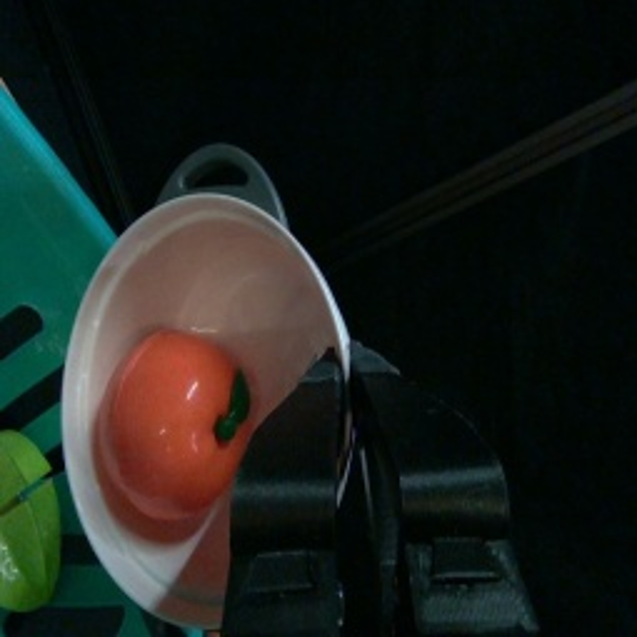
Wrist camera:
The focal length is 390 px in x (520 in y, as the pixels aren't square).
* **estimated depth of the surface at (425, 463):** 3.0 inches
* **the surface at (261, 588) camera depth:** 2.7 inches
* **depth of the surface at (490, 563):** 2.8 inches
